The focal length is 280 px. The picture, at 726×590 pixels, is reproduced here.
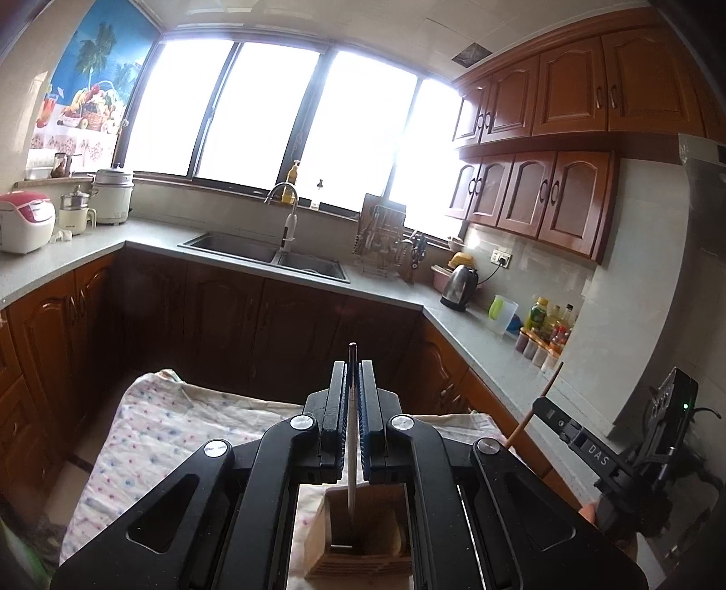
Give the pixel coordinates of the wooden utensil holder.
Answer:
(336, 545)

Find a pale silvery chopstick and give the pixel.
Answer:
(350, 436)

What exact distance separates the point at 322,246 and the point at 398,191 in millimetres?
678

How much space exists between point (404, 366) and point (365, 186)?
1195 mm

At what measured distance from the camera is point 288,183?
4.966ft

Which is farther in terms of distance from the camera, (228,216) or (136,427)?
(228,216)

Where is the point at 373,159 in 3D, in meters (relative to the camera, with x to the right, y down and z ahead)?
(0.166, -0.943, 1.748)

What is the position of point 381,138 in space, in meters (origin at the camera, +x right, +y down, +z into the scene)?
(0.225, -1.107, 1.716)

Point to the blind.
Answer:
(98, 73)

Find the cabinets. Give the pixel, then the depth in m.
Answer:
(536,195), 0.962 m

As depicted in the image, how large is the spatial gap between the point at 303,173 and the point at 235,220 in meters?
0.538

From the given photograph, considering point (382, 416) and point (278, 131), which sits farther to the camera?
point (278, 131)

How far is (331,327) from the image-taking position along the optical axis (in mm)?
1181

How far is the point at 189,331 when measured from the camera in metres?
1.089

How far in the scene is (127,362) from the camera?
3.503 ft

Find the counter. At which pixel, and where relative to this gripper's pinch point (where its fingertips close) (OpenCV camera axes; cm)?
(490, 345), offset (56.1, 15.3, 87.3)

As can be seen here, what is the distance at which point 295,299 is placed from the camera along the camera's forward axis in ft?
3.679

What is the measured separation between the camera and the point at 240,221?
5.082 ft

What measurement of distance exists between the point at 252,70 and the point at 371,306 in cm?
183.2

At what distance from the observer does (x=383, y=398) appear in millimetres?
97

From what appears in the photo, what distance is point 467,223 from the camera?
1893mm

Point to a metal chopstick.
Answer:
(353,409)

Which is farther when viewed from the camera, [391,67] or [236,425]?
[391,67]
